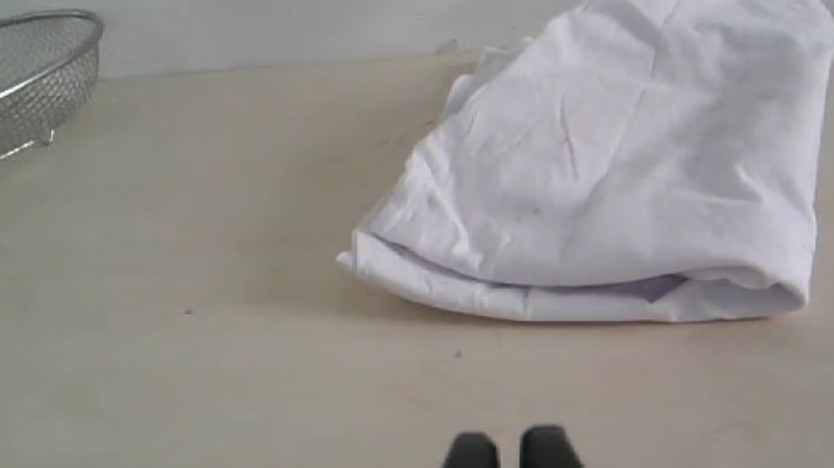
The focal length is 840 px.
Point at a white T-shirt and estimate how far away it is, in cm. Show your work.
Location: (617, 166)
Edge pixels: (412, 149), (818, 153)
Size in the image = sqrt((818 - 412)**2 + (153 - 149)**2) = 406 px
Actual size ~ 21.1 cm
Distance from the camera = focal length * actual size / size in the image = 840 * 21.1 / 406 = 43.7 cm
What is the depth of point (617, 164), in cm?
43.4
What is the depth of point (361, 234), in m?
0.44
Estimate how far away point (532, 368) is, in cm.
38.3
